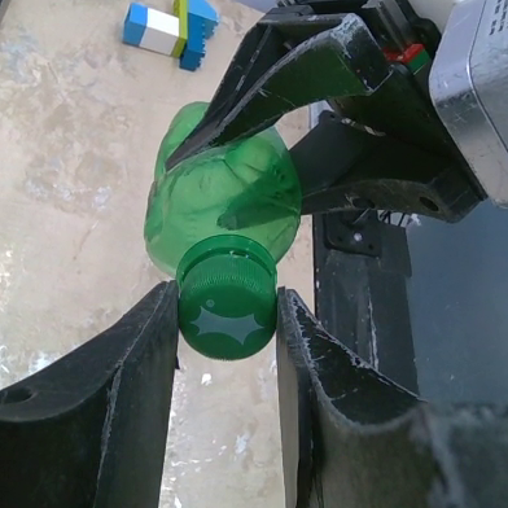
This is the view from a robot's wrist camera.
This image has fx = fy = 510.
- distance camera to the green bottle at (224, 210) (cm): 17.0
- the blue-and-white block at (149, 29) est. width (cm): 4.3
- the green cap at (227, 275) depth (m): 0.136
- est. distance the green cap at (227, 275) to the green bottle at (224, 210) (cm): 3.8
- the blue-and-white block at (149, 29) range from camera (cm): 56.5
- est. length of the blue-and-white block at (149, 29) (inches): 2.4
